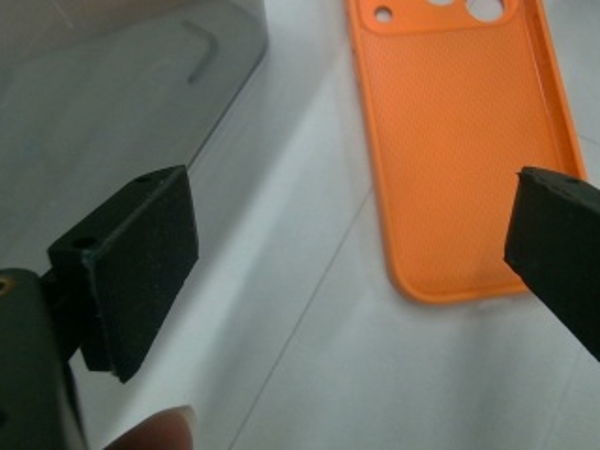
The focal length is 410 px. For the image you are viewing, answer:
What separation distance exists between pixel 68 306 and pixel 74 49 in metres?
0.136

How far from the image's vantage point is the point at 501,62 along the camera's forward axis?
15.7 centimetres

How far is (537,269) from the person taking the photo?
8.5 centimetres

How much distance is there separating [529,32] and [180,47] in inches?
5.55

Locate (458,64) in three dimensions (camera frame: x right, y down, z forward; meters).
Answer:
(0.063, -0.064, 0.157)

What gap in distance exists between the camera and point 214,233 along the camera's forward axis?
0.487 ft

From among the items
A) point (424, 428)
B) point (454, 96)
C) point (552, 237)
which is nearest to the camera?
point (552, 237)

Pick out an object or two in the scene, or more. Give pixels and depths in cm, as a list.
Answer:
- case (458,149): 15.0 cm

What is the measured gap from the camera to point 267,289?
0.144 meters

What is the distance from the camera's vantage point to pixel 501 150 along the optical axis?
5.88 inches

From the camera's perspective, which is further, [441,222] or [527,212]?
[441,222]

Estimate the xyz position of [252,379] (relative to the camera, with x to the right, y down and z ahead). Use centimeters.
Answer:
(-1.6, 5.2, 13.8)

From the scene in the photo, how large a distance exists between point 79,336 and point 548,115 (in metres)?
0.169

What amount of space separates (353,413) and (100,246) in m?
0.102

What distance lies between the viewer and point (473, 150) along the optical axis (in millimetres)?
150

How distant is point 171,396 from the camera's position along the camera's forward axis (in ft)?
0.450

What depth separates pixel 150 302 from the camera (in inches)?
3.31
